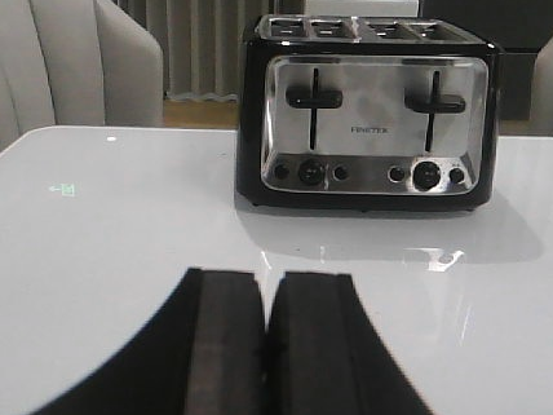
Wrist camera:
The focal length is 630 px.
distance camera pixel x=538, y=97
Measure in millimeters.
1609 mm
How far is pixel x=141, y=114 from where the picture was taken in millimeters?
1615 mm
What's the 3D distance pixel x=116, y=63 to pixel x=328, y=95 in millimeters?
1096 mm
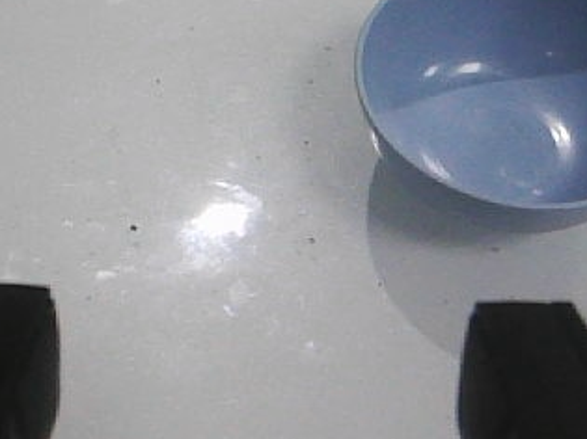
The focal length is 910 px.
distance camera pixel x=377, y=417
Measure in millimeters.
357 mm
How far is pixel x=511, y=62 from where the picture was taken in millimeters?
431 mm
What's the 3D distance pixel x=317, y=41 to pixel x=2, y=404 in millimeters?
382 mm
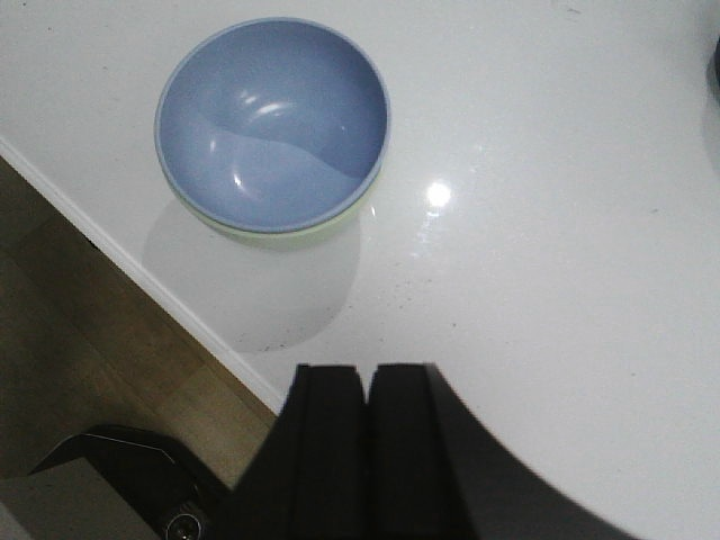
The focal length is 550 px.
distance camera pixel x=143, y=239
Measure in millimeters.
364 mm
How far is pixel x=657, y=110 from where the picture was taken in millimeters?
424 mm
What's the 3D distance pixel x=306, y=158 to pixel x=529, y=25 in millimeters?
231 mm
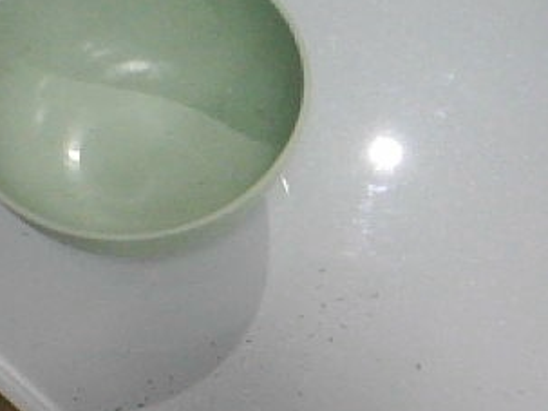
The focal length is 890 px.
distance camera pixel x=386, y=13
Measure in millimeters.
427 mm
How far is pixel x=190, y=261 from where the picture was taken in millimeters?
362 mm
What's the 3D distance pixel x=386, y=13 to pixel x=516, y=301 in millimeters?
150 mm
